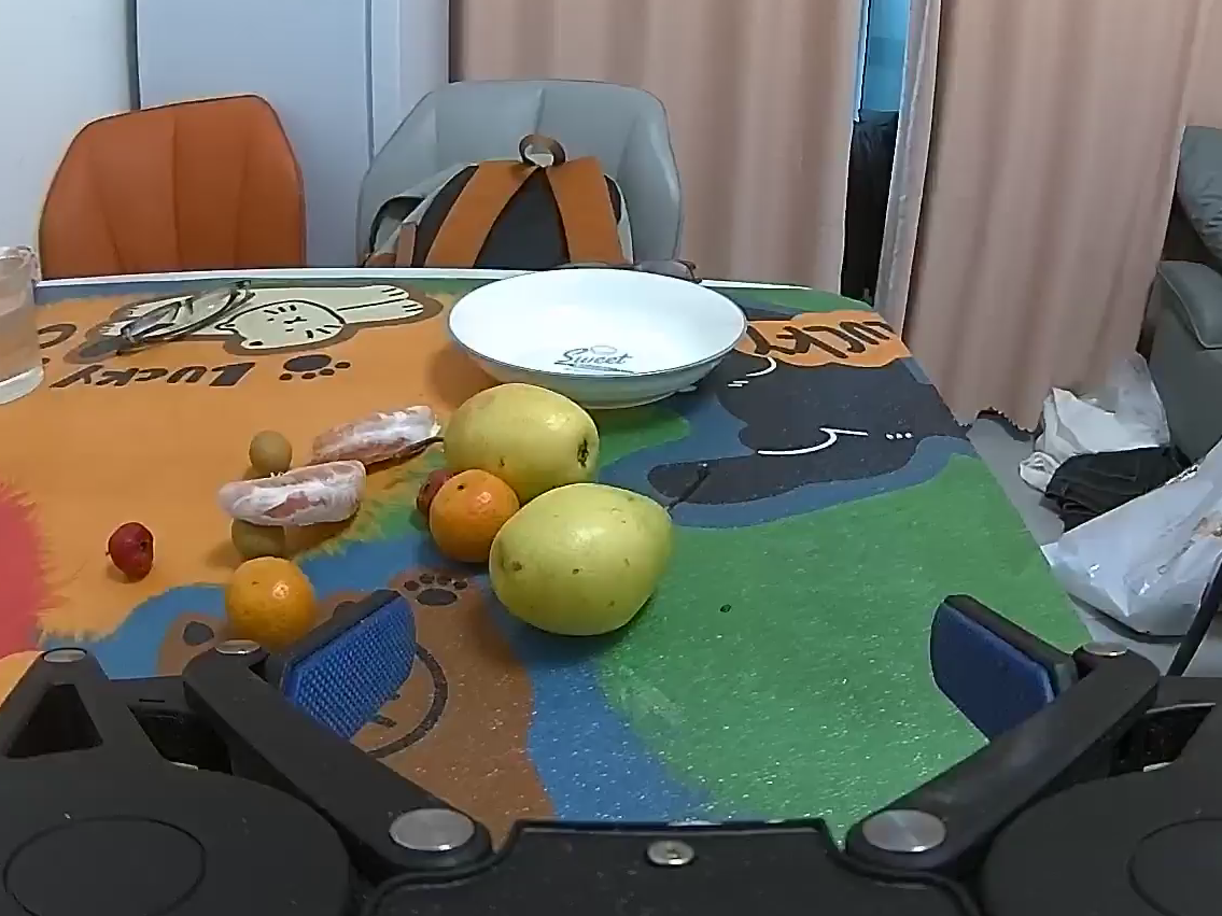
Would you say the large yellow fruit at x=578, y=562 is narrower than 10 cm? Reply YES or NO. YES.
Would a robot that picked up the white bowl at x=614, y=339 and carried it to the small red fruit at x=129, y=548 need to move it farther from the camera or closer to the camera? Closer.
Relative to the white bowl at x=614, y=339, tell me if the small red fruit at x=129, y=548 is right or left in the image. Left.
